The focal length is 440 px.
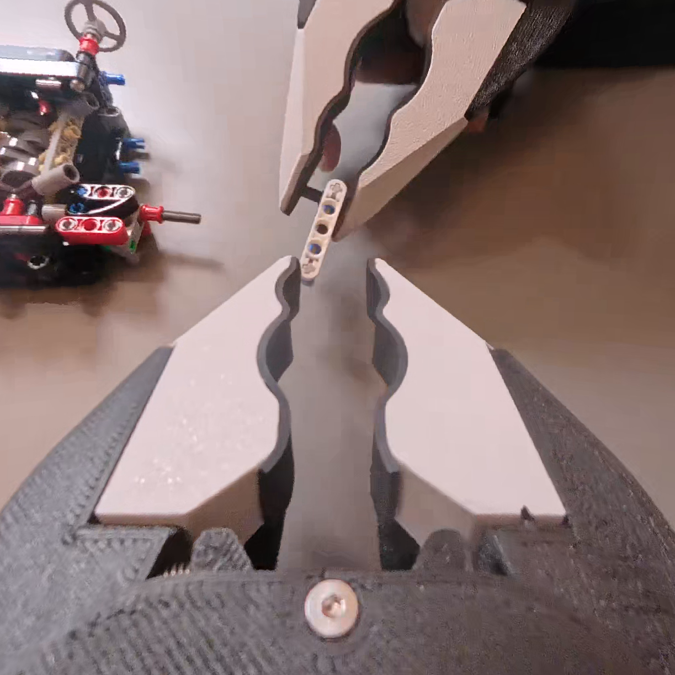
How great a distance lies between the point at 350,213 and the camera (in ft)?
0.54

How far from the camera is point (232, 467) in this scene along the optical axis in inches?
2.83

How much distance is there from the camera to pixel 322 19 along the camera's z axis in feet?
0.48

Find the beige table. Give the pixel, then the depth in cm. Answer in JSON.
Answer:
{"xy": [551, 291], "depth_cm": 20.6}

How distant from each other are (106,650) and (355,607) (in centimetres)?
2.7

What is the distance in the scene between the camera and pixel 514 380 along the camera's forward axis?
8.8cm

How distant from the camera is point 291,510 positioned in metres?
0.16

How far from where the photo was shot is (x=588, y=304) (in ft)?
0.67

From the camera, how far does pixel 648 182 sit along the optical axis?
0.784 feet

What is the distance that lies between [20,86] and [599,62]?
31.7 centimetres

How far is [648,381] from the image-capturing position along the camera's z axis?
0.19 m

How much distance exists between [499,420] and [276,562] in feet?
0.35

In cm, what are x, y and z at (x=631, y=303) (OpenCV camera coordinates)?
(13.8, -1.7, 20.8)

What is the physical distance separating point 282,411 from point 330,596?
3.3 cm

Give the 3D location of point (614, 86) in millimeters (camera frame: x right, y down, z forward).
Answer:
(174, -159, 268)
